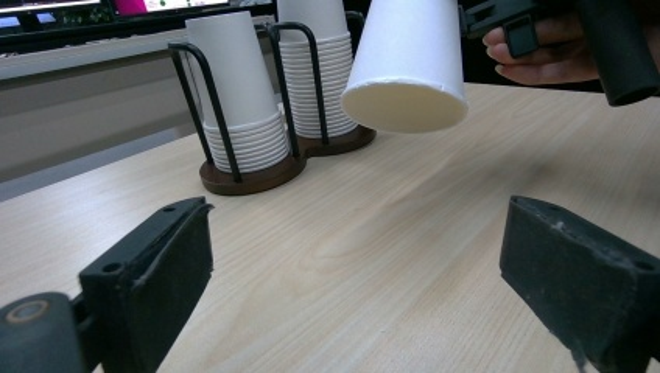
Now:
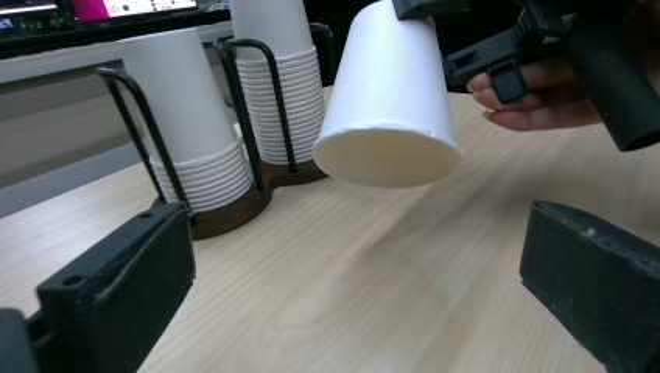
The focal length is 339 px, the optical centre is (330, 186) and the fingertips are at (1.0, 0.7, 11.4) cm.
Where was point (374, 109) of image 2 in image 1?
[394, 66]
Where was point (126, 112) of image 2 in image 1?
[186, 83]
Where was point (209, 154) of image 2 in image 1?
[255, 121]
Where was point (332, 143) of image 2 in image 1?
[358, 95]
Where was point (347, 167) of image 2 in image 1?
[371, 116]
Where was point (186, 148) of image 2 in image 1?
[236, 114]
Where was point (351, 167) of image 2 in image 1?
[374, 117]
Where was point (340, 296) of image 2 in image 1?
[366, 237]
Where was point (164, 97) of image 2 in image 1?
[222, 68]
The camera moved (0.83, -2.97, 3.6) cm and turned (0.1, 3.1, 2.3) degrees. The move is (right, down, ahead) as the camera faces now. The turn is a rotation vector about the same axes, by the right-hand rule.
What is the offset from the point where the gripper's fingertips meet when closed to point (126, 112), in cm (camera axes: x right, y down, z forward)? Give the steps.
Same point in image 1: (186, 83)
Lens distortion: small
Corrected for the turn = (186, 83) rotated by (-0.1, -3.1, -2.3) degrees = (160, 87)
Shift in x = 160 - 126 = 34 px
Pixels from centre = 160 - 330 = -170 px
Depth = (focal length * move right - pixels from centre * move ahead) / shift = (339 * 0.83 - (-170) * 3.6) / 34 = (281.37 - (-612)) / 34 = 893.37 / 34 = 26.3 cm
Right of the camera = (x - centre x) * depth / focal length = (126 - 330) * 26.3 / 339 = -15.8 cm
Down from the camera = (y - centre y) * depth / focal length = (112 - 186) * 26.3 / 339 = -5.7 cm
Offset = (right, down, depth) - fingertips = (-15.8, -5.7, 26.3) - (1.0, 0.7, 11.4) = (-16.8, -6.4, 14.9) cm
Would the fingertips close on that exact spot? no
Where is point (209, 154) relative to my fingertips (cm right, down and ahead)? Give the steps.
Same point in image 1: (255, 121)
Lens distortion: small
Corrected for the turn = (255, 121) rotated by (-0.1, -3.1, -2.3) degrees = (233, 124)
Shift in y = 124 - 154 = -30 px
Pixels from centre = 124 - 186 = -62 px
Depth = (focal length * move down - pixels from centre * move ahead) / shift = (339 * (-2.97) - (-62) * 3.6) / (-30) = (-1006.83 - (-223.2)) / (-30) = -783.63 / (-30) = 26.1 cm
Right of the camera = (x - centre x) * depth / focal length = (209 - 330) * 26.1 / 339 = -9.3 cm
Down from the camera = (y - centre y) * depth / focal length = (154 - 186) * 26.1 / 339 = -2.5 cm
Offset = (right, down, depth) - fingertips = (-9.3, -2.5, 26.1) - (1.0, 0.7, 11.4) = (-10.3, -3.2, 14.7) cm
Would the fingertips close on that exact spot? no
